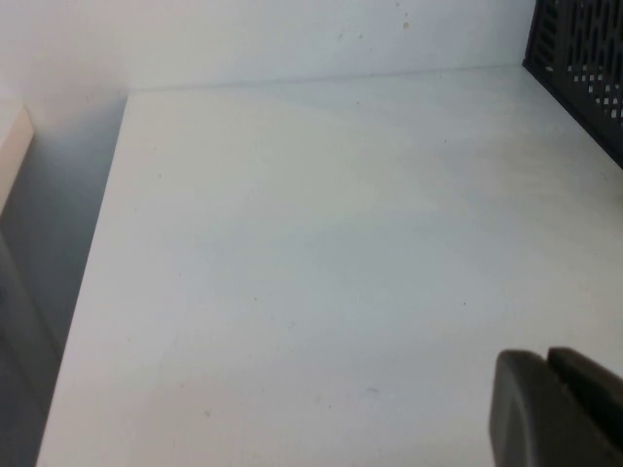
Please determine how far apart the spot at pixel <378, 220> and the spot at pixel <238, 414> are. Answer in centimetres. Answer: roughly 17.2 cm
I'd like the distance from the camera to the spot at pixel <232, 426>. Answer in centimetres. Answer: roughly 27.8 cm
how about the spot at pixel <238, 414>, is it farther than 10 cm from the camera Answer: yep
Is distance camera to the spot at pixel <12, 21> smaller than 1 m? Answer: yep
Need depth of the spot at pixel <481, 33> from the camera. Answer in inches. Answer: roughly 22.7 in
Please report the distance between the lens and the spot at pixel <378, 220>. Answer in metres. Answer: roughly 0.399 m
